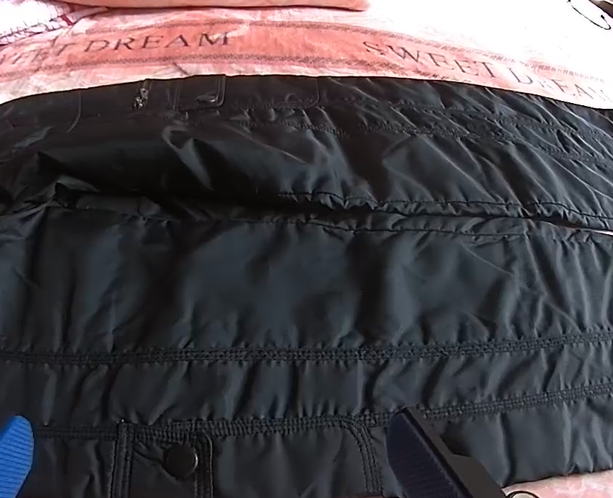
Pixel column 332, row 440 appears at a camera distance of 23 cm.
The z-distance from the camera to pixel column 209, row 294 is 28 cm.
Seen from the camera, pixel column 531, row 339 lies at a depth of 28 cm.
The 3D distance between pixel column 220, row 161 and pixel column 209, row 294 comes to 10 cm.
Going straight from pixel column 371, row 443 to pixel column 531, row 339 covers 14 cm.
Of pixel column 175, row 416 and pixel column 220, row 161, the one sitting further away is pixel column 220, row 161.
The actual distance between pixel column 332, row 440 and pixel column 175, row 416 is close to 9 cm.
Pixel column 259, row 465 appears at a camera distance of 22 cm.
